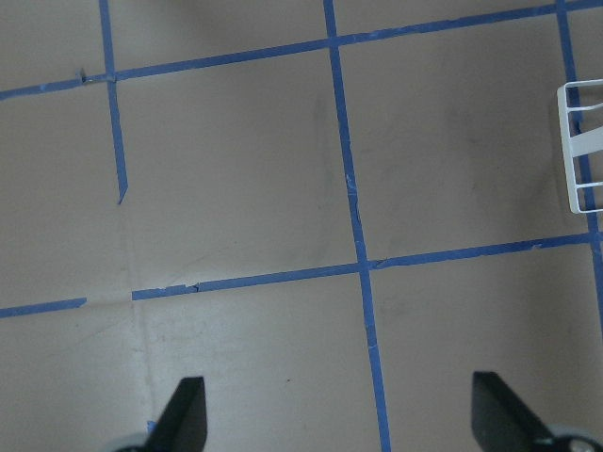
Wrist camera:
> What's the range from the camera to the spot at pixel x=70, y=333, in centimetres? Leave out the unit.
47.6
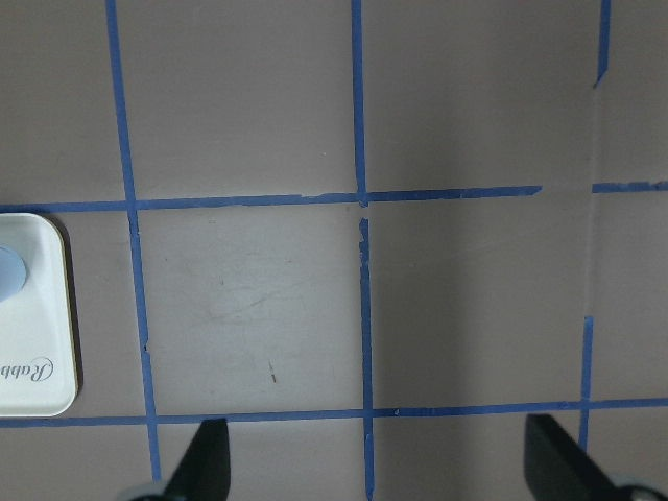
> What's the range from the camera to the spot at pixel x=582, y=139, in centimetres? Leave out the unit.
49.4
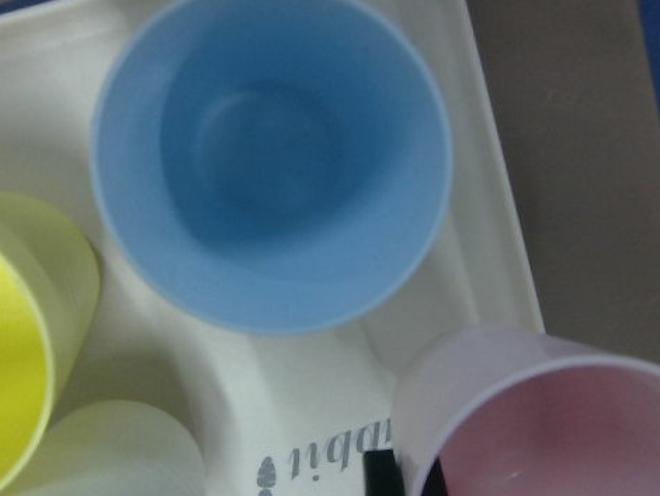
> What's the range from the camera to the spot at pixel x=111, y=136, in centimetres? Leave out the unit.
13.8
